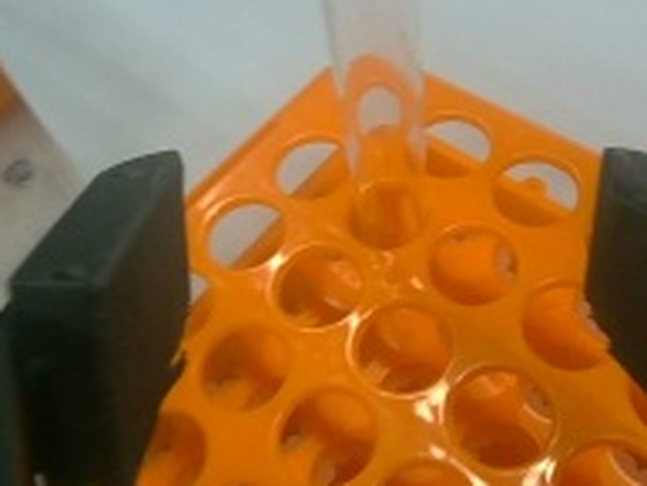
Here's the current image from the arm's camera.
Checking: how far is the surface at column 306, row 236 from the surface at column 25, row 346 (metres)? Tell me briefly.

Roughly 0.090 m.

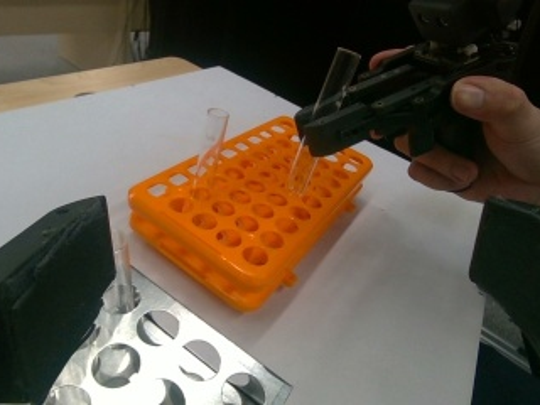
Checking: how far is the surface at column 17, row 333 from the surface at column 196, row 196 (metres)? Tell me briefly.

Roughly 0.231 m.

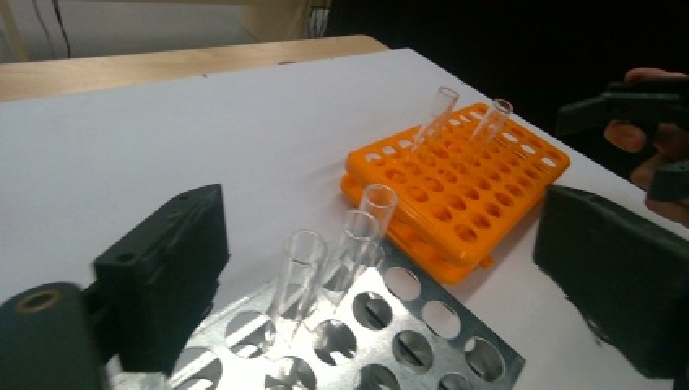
Checking: how far is the surface at column 189, row 278 from the surface at column 205, row 364 (metres)? Tell me briefly.

Roughly 0.064 m.

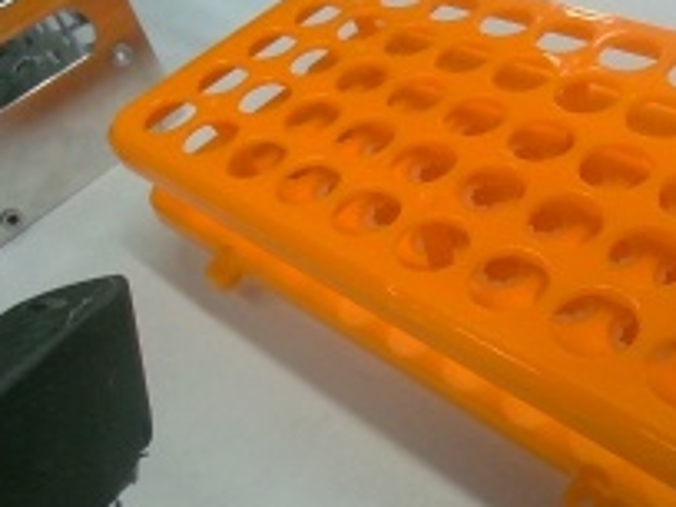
Checking: how far is the surface at column 442, row 306 from the surface at column 634, row 210 (metres)? Tell me briefly.

Roughly 0.051 m.

